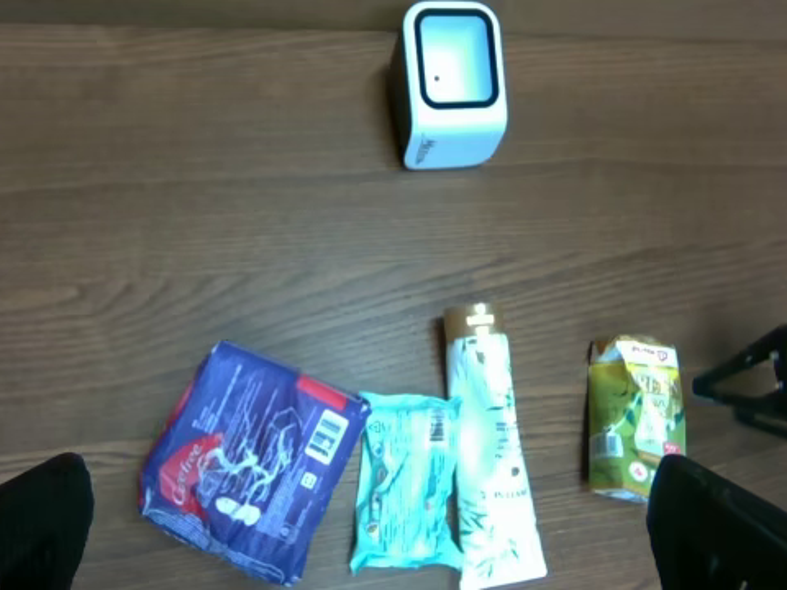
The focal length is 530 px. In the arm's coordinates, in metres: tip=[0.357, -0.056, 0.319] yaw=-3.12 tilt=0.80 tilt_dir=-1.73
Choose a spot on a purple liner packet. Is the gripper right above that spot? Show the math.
Purple liner packet: pixel (248, 459)
Going straight down, the gripper lands at: (279, 479)
Offset right in the image ≈ -0.021 m
Offset up in the image ≈ 0.011 m
Image right, in the arm's axes = (cos(yaw), sin(yaw)) = (cos(-3.12), sin(-3.12)) = (-1.000, -0.022)
Image up, in the arm's axes = (-sin(yaw), cos(yaw)) = (0.022, -1.000)
Move = offset right × image right + offset up × image up = -0.021 × (-1.000, -0.022) + 0.011 × (0.022, -1.000) = (0.021, -0.011) m
Goal = tip + move = (0.357, -0.056) + (0.021, -0.011) = (0.378, -0.067) m
Distance to move = √(0.021² + (-0.011)²) = 0.024 m
Lined up (within 0.02 m)? 0.024 ≥ 0.02, so no
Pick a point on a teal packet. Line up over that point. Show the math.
Teal packet: pixel (404, 540)
Going straight down, the gripper lands at: (279, 479)
Offset right in the image ≈ 0.091 m
Offset up in the image ≈ -0.040 m
Image right, in the arm's axes = (cos(yaw), sin(yaw)) = (cos(-3.12), sin(-3.12)) = (-1.000, -0.022)
Image up, in the arm's axes = (-sin(yaw), cos(yaw)) = (0.022, -1.000)
Move = offset right × image right + offset up × image up = 0.091 × (-1.000, -0.022) + (-0.040) × (0.022, -1.000) = (-0.092, 0.038) m
Goal = tip + move = (0.357, -0.056) + (-0.092, 0.038) = (0.265, -0.018) m
Distance to move = √((-0.092)² + 0.038²) = 0.100 m
Already lined up (within 0.02 m)? 0.100 ≥ 0.02, so no
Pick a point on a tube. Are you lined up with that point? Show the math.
Tube: pixel (495, 502)
Going straight down, the gripper lands at: (279, 479)
Offset right in the image ≈ 0.159 m
Offset up in the image ≈ -0.014 m
Image right, in the arm's axes = (cos(yaw), sin(yaw)) = (cos(-3.12), sin(-3.12)) = (-1.000, -0.022)
Image up, in the arm's axes = (-sin(yaw), cos(yaw)) = (0.022, -1.000)
Move = offset right × image right + offset up × image up = 0.159 × (-1.000, -0.022) + (-0.014) × (0.022, -1.000) = (-0.159, 0.011) m
Goal = tip + move = (0.357, -0.056) + (-0.159, 0.011) = (0.198, -0.045) m
Distance to move = √((-0.159)² + 0.011²) = 0.159 m
Lined up (within 0.02 m)? 0.159 ≥ 0.02, so no
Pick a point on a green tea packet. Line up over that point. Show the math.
Green tea packet: pixel (638, 426)
Going straight down, the gripper lands at: (279, 479)
Offset right in the image ≈ 0.278 m
Offset up in the image ≈ 0.042 m
Image right, in the arm's axes = (cos(yaw), sin(yaw)) = (cos(-3.12), sin(-3.12)) = (-1.000, -0.022)
Image up, in the arm's axes = (-sin(yaw), cos(yaw)) = (0.022, -1.000)
Move = offset right × image right + offset up × image up = 0.278 × (-1.000, -0.022) + 0.042 × (0.022, -1.000) = (-0.277, -0.048) m
Goal = tip + move = (0.357, -0.056) + (-0.277, -0.048) = (0.080, -0.104) m
Distance to move = √((-0.277)² + (-0.048)²) = 0.281 m
Already lined up (within 0.02 m)? 0.281 ≥ 0.02, so no
